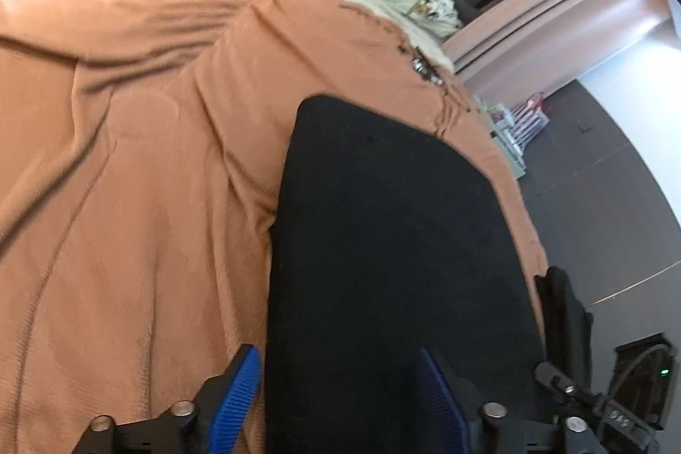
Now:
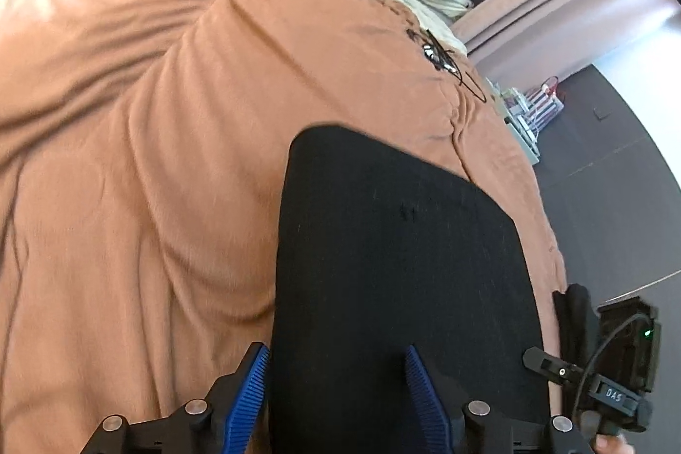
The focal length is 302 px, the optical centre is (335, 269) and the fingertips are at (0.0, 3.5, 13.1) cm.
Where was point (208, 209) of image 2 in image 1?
[252, 142]
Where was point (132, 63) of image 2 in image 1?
[192, 45]
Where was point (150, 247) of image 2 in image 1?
[215, 153]
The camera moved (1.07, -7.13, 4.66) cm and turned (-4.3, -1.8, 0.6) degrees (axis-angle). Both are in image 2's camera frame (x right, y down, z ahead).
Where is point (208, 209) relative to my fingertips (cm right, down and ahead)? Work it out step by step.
In image 1: (252, 142)
Lens distortion: too large to triangulate
Depth by eye ≈ 13.2 cm
Right of the camera ≈ -6.0 cm
Down from the camera ≈ -2.9 cm
From the fingertips = (right, down, depth) − fingertips = (-6.0, -2.9, 13.2) − (0.0, 3.5, 13.1) = (-6.0, -6.4, 0.1) cm
Between the fingers? no
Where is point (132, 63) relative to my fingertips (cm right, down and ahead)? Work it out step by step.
In image 1: (192, 45)
Lens distortion: too large to triangulate
Depth by eye ≈ 12.4 cm
Right of the camera ≈ -12.9 cm
Down from the camera ≈ -13.1 cm
From the fingertips = (right, down, depth) − fingertips = (-12.9, -13.1, 12.4) − (0.0, 3.5, 13.1) = (-12.9, -16.6, -0.7) cm
Between the fingers? no
